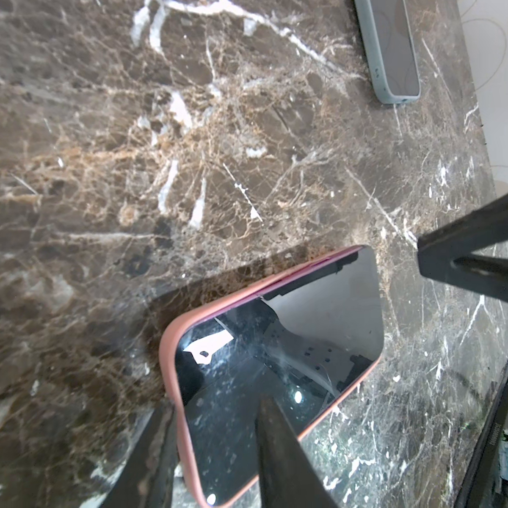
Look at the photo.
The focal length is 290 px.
Operator: Suppose the gripper extends 10 cm forward. Do the fingertips end up short of the point level with the light blue phone case seen at [387, 98]?
Robot: Yes.
Operator: From the pink-cased phone seen at [212, 309] to the light blue phone case seen at [387, 98]: what is the 3D move in camera-relative left/right, up/down and forward/back? Answer in cm.
Robot: 14.4 cm to the right, 14.2 cm up and 12.5 cm forward.
